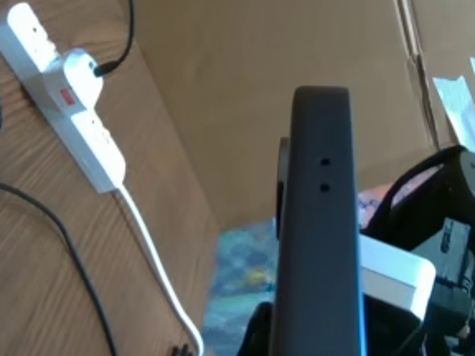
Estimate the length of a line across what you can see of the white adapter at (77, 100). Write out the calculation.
True span ≈ 20.1 cm
Edges: (12, 7), (124, 167)
Span in pixels = √((124 − 12)² + (167 − 7)²) = 195 px
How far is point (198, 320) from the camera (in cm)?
79.1
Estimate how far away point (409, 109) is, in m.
0.98
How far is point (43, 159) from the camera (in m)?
0.52
